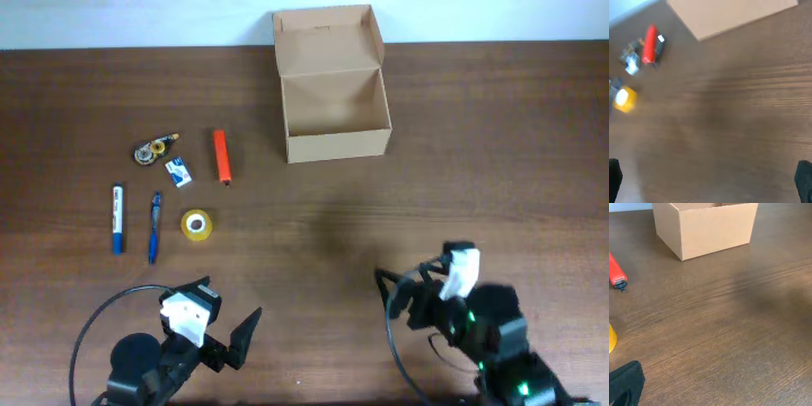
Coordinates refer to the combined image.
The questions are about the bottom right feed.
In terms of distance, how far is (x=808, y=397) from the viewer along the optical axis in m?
0.211

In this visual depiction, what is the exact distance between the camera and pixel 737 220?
39.7 centimetres

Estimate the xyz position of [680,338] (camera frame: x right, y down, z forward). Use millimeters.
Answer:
(-40, 48, 264)

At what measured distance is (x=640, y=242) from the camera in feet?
1.426

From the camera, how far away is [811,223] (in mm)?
604

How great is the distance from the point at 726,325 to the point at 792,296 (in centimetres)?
15.0

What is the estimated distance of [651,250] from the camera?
414mm

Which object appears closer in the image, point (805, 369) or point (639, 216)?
point (805, 369)

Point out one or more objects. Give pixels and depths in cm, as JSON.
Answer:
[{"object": "container", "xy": [706, 229], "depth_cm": 37.1}]

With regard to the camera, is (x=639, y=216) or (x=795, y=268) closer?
(x=795, y=268)

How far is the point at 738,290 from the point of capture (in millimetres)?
340

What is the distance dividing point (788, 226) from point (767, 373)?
51.8cm

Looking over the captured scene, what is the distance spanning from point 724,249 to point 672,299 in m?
0.194

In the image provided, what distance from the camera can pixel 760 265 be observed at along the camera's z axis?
1.319 ft

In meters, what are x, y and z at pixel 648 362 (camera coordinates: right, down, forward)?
(-0.076, 0.073, 0.239)

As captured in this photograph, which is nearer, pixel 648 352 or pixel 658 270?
pixel 648 352

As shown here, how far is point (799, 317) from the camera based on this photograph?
30.0 centimetres

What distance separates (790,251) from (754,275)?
0.164 meters
